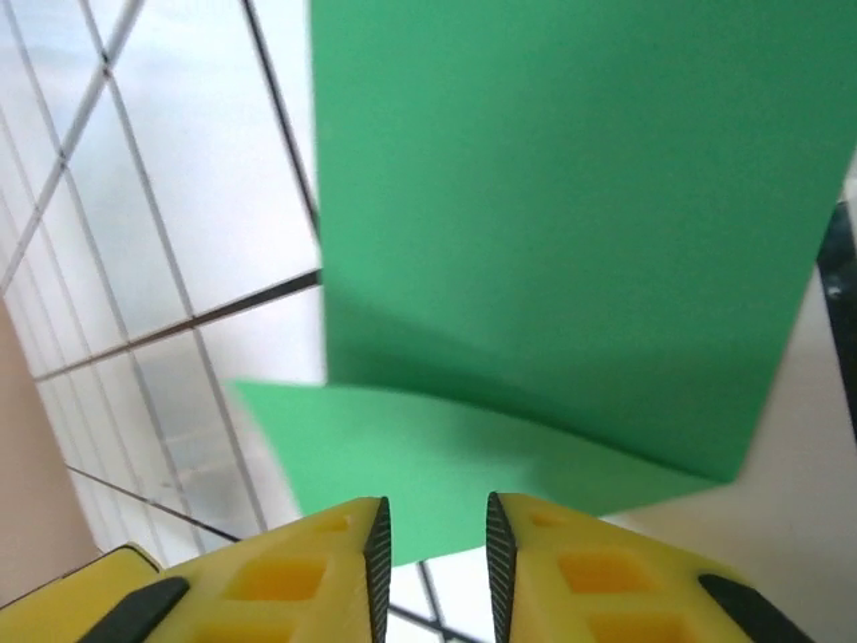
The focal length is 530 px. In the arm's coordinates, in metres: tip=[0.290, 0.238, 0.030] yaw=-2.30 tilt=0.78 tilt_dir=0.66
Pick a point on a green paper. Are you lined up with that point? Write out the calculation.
Green paper: at (433, 454)
Going straight down, the gripper lands at: (511, 471)
Gap right in the picture: about -0.022 m
Gap up in the picture: about -0.005 m, after correcting for the viewing angle (in raw pixels, the point is above the landing spot)
Picture right, in the arm's axes = (cos(yaw), sin(yaw)) = (cos(-2.30), sin(-2.30)) = (-0.666, -0.746)
Picture up, in the arm's axes = (-sin(yaw), cos(yaw)) = (0.746, -0.666)
Move = gap right * picture right + gap up * picture up = -0.022 * (-0.666, -0.746) + (-0.005) * (0.746, -0.666) = (0.011, 0.020) m
Target = tip + move = (0.290, 0.238) + (0.011, 0.020) = (0.301, 0.258) m
Length of the move = sqrt(0.011^2 + 0.020^2) = 0.023 m
Lined up (within 0.02 m)? 0.023 >= 0.02, so no
